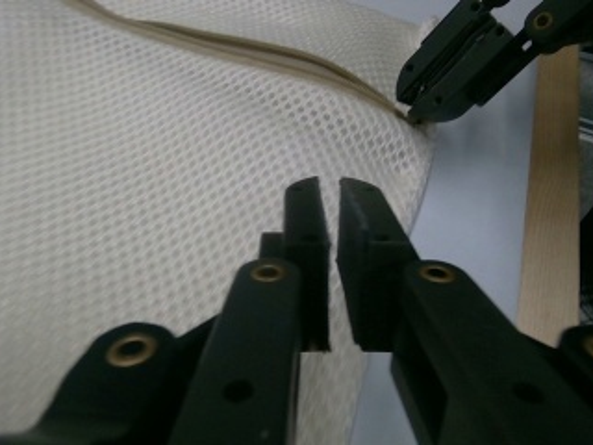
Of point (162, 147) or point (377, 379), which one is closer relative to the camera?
point (377, 379)

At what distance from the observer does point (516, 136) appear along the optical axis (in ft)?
0.580

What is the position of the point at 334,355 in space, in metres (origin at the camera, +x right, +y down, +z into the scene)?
(0.010, 0.036, 0.109)

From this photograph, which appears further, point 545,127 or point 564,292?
point 545,127

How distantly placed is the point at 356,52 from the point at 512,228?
101 millimetres

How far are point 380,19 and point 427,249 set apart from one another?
0.125 m

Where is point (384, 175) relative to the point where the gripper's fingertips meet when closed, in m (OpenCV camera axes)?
(0.021, -0.024, 0.037)

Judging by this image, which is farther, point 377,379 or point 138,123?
point 138,123

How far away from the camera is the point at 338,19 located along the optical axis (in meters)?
0.195

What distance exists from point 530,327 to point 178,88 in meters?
0.164

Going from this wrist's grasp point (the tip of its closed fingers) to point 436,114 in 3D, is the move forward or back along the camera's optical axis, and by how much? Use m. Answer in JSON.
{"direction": "forward", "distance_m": 0.026}

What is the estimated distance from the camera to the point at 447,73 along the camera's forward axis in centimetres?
13.0

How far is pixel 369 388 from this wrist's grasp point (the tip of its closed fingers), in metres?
0.042

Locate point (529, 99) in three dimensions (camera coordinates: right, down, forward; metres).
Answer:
(0.112, -0.060, 0.191)

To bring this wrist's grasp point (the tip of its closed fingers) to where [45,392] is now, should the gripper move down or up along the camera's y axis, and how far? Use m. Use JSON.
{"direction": "down", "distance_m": 0.034}

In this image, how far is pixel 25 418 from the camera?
0.305 ft

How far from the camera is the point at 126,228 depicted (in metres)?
0.127

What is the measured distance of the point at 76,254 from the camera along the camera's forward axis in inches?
4.74

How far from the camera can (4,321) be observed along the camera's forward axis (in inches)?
4.23

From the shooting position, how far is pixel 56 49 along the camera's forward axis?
0.166 metres

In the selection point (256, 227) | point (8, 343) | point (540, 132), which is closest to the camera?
point (8, 343)

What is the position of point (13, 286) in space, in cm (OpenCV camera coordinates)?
(-8.0, 1.8, 11.3)

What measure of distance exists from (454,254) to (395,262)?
84 millimetres

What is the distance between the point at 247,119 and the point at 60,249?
79mm

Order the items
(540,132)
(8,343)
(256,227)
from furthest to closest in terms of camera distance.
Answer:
(540,132) > (256,227) > (8,343)

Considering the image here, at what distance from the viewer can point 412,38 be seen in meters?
0.194

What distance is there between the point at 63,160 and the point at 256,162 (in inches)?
2.60
